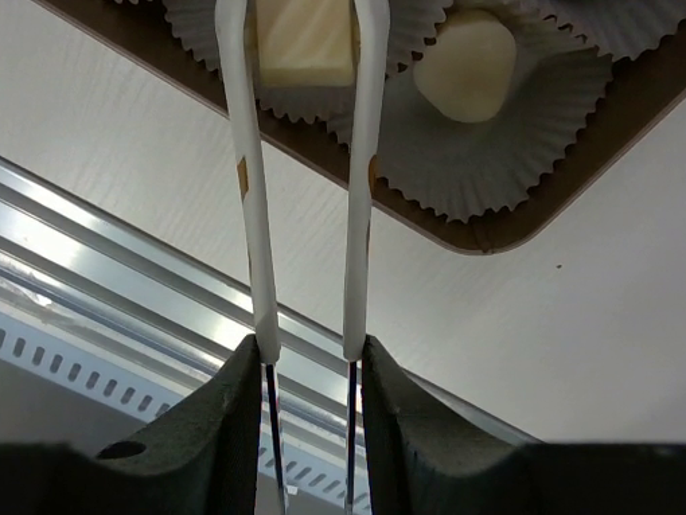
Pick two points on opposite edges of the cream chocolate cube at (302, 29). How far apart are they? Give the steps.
Physical size ≈ 2.3 cm
Opposite edges: (257, 32), (351, 27)
Apparent size = √((351 - 257)² + (32 - 27)²) = 94 px
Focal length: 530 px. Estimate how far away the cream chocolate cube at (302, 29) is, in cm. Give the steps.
Distance = focal length · physical size / apparent size = 530 · 2.3 / 94 = 13.0 cm
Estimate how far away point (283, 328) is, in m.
0.265
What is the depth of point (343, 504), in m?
0.351
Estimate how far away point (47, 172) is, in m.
0.225
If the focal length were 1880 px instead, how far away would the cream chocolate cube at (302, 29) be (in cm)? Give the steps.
Distance = focal length · physical size / apparent size = 1880 · 2.3 / 94 = 46.0 cm
